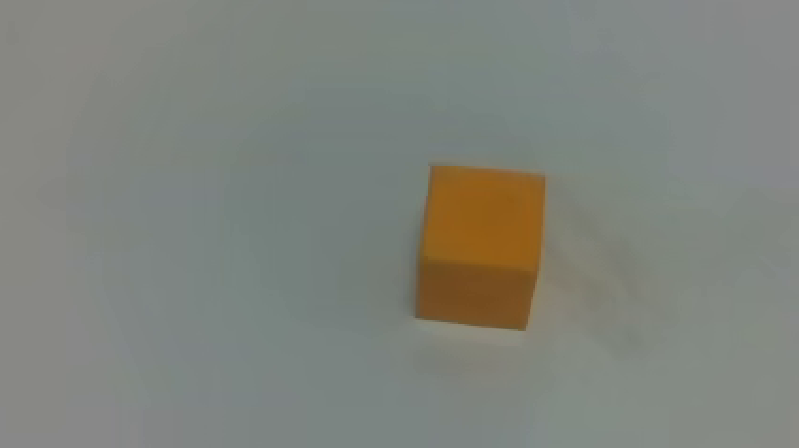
The longest side of the orange block is approximately 5.4 cm.
Edge to edge, the orange block spans 3.8 cm.
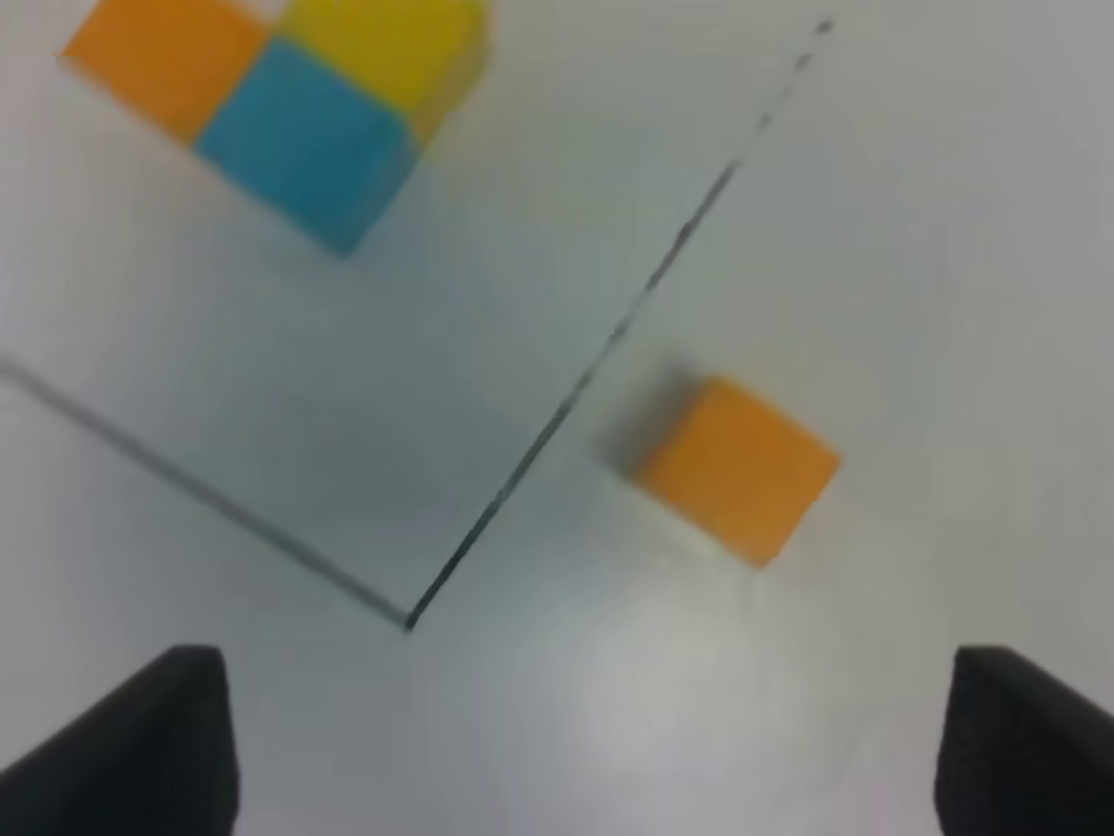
Edge to edge, the blue block at 300,138 spans 5.4 cm.
